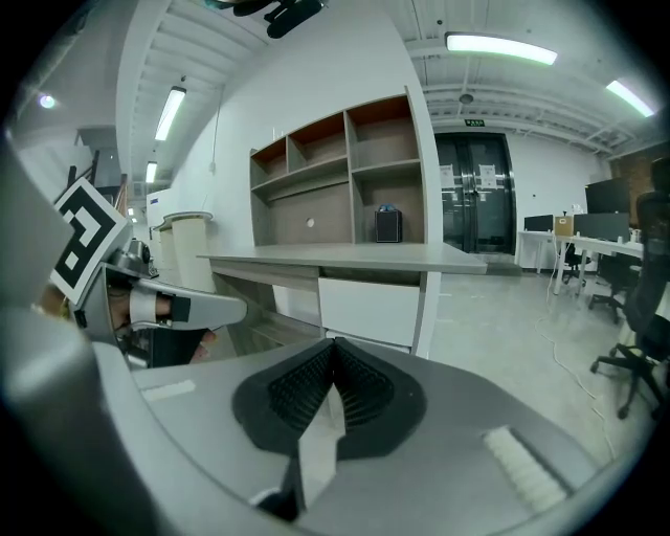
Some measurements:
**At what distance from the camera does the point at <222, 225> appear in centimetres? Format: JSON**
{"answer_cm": 133.2}

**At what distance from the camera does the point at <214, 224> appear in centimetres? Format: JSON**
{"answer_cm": 142.4}

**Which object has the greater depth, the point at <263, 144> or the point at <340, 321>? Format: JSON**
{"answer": "point at <263, 144>"}

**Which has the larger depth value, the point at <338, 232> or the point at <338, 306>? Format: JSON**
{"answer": "point at <338, 232>"}

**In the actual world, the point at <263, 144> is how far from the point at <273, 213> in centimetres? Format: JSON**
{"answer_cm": 53.1}

